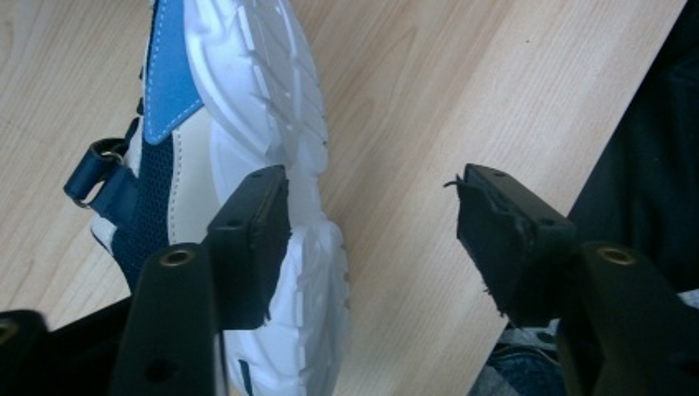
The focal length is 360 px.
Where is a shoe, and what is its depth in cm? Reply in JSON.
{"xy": [229, 121], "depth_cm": 12.3}
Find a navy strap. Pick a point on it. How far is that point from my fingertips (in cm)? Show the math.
Where the fingertips would meet: at (381, 204), depth: about 11.2 cm
Navy strap: at (101, 169), depth: about 14.1 cm
Ahead = object depth - fingertip depth = 14.1 - 11.2 = 2.9 cm
Right of the fingertips: about -10.8 cm
Down from the fingertips: about -1.3 cm
Total distance = sqrt(ahead^2 + right^2 + down^2) = sqrt(2.9^2 + (-10.8)^2 + (-1.3)^2) = 11.3 cm
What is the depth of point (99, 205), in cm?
14.4
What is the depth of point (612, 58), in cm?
20.0
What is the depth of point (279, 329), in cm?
12.8
